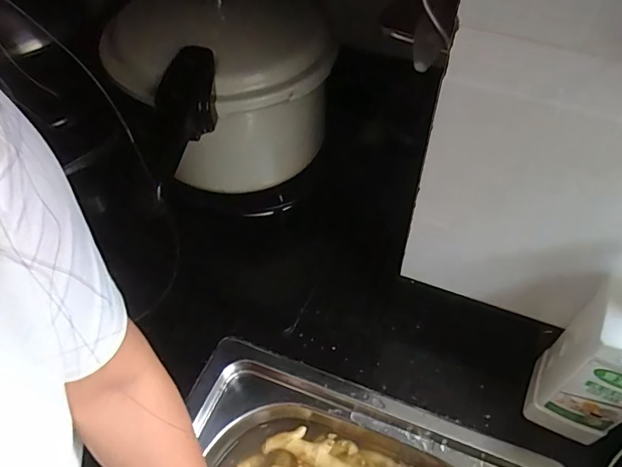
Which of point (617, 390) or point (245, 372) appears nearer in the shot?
point (617, 390)

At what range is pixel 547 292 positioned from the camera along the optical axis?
469mm

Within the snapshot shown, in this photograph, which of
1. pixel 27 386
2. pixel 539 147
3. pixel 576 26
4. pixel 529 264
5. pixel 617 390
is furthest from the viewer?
pixel 529 264

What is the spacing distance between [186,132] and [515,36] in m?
0.319

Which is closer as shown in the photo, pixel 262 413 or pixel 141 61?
pixel 141 61

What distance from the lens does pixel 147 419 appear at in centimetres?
40.0

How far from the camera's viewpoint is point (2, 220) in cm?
23.0

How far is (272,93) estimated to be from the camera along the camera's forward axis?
1.676ft

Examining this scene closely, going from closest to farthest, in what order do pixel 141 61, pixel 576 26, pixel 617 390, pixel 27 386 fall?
1. pixel 576 26
2. pixel 27 386
3. pixel 617 390
4. pixel 141 61

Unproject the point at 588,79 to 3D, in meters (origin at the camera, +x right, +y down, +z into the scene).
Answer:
(0.182, -0.101, 0.304)

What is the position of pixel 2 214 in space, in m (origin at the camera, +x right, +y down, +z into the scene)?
(-0.139, -0.008, 0.229)

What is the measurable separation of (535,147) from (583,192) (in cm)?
5.9

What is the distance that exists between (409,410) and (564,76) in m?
0.381

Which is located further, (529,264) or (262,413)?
(262,413)

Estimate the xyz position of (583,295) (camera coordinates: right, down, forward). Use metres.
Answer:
(0.268, 0.061, 0.453)

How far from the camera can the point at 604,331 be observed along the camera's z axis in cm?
36.3

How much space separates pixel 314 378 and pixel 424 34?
38.4 centimetres

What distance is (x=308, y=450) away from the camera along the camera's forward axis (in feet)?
1.881

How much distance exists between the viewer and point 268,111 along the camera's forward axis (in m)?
0.535

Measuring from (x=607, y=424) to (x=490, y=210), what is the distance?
0.245 meters

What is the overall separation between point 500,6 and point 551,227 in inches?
8.08

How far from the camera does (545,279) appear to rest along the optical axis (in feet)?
1.500

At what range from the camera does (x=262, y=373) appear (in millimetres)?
575
